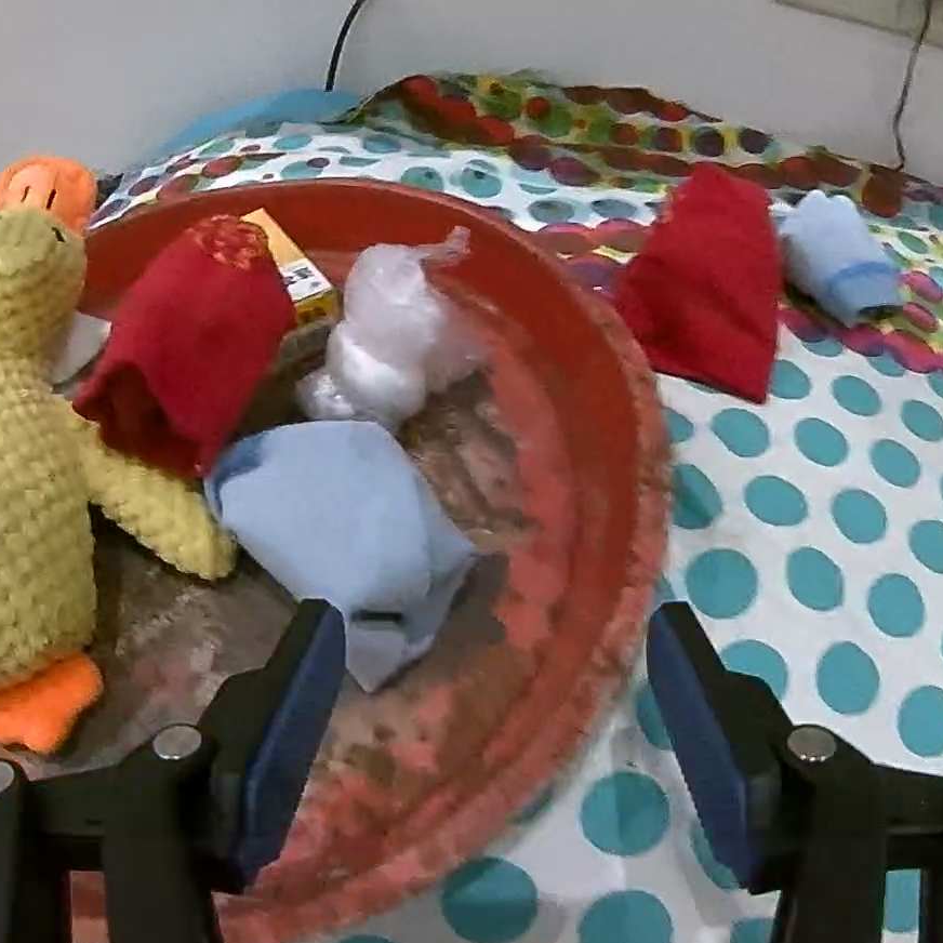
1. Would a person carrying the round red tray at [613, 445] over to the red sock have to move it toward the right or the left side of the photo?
left
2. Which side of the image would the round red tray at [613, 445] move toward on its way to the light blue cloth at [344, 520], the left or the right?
left
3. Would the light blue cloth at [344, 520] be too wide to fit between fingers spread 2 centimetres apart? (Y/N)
Y
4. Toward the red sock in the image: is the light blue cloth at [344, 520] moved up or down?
up
